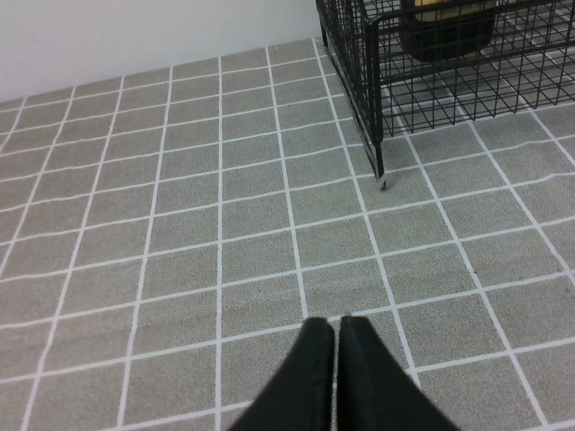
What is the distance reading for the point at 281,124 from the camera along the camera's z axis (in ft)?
1.50

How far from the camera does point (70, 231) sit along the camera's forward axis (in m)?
0.39

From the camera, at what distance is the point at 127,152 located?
0.46 metres

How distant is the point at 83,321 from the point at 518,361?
242 mm

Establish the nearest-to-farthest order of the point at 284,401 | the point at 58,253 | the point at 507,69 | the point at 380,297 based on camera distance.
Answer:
the point at 284,401, the point at 380,297, the point at 58,253, the point at 507,69

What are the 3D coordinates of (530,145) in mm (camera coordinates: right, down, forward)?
(177, -51, 384)

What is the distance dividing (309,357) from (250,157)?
0.34m

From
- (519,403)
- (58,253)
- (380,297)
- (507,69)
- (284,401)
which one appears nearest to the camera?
(284,401)

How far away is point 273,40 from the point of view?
565mm

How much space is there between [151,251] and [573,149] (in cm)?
29.9

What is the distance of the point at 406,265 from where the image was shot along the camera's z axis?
31.7 centimetres

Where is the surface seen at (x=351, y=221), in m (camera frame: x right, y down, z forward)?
(0.042, 0.004, 0.354)

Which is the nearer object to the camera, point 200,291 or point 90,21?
point 200,291

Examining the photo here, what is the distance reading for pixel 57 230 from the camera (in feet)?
1.29

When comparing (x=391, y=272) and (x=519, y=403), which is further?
(x=391, y=272)

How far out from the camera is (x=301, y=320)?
0.983ft

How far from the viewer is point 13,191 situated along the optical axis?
0.44 meters

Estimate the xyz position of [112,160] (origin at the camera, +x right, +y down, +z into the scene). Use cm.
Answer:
(-14.2, -4.5, 45.5)

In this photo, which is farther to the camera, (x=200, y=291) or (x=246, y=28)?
(x=246, y=28)

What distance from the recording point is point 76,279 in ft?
1.16

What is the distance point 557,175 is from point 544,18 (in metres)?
0.25

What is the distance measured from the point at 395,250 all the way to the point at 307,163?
11.4 centimetres

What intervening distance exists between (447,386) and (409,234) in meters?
0.11
